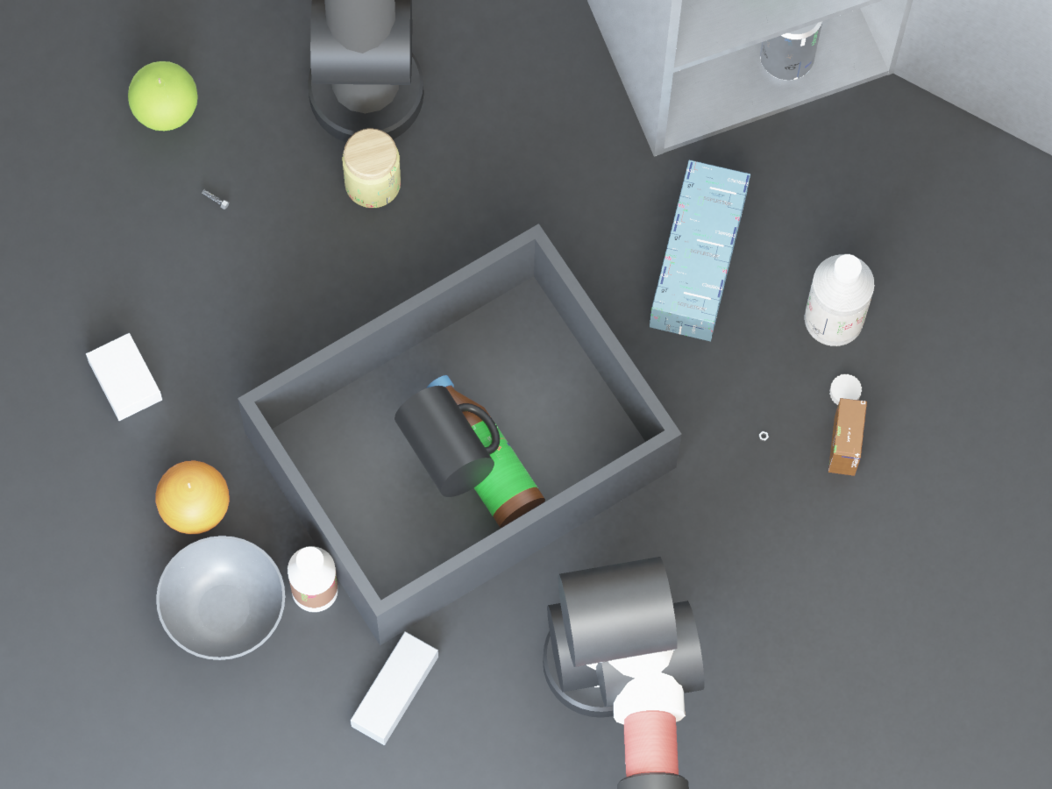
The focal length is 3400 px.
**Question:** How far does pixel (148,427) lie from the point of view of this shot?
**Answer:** 3.93 m.

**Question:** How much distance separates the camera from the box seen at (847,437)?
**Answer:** 3.86 m from the camera.

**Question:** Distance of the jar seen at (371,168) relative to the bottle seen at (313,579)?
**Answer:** Around 0.50 m.

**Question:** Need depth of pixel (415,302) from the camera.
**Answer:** That's 3.86 m.

